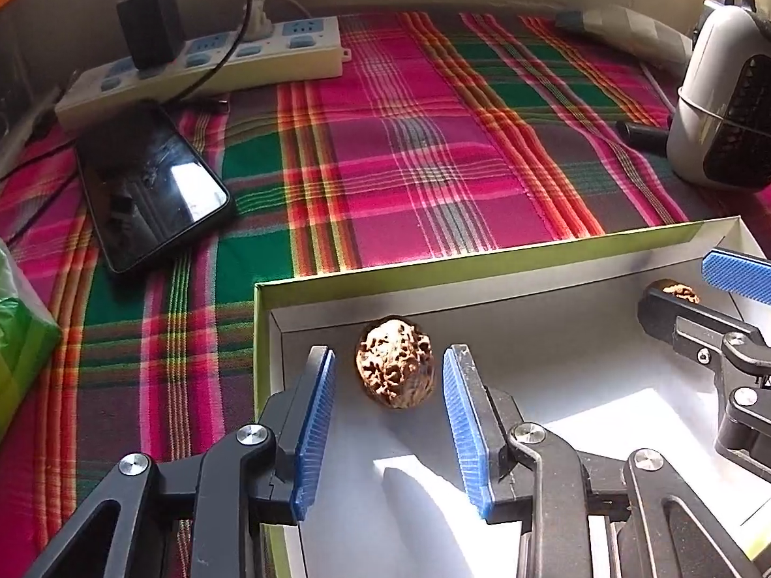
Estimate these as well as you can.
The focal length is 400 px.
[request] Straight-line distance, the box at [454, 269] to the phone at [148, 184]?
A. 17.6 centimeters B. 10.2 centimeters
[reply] A
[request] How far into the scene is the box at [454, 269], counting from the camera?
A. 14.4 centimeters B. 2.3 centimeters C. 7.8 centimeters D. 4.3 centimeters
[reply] A
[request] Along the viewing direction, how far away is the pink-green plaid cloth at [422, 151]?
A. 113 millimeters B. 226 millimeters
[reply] B
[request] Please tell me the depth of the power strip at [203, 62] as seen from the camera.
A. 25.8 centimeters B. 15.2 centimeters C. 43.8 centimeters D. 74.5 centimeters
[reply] A
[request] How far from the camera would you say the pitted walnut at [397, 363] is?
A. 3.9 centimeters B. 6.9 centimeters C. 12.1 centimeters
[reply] C
